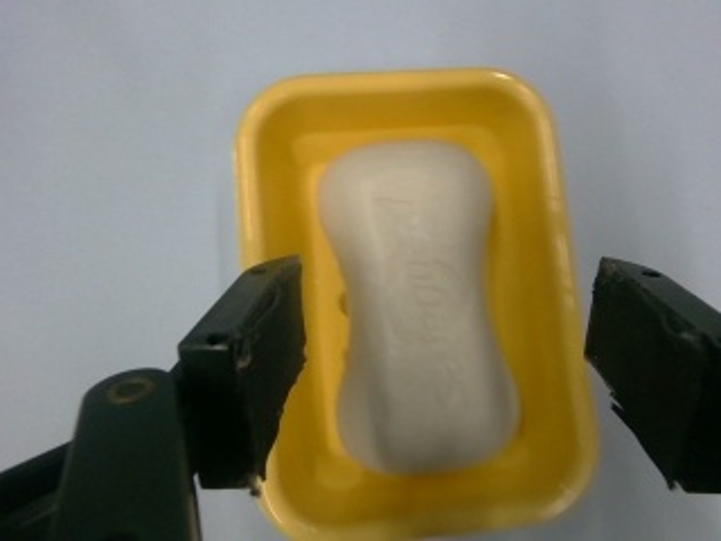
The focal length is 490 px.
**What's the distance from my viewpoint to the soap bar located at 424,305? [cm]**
12.5 cm

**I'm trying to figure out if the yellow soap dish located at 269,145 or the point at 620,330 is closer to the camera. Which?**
the point at 620,330

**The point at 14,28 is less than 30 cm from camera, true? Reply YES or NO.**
YES

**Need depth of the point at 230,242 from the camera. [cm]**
17.0 cm

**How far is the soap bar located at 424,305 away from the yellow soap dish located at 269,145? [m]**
0.065 m

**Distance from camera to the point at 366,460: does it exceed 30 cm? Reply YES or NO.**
NO

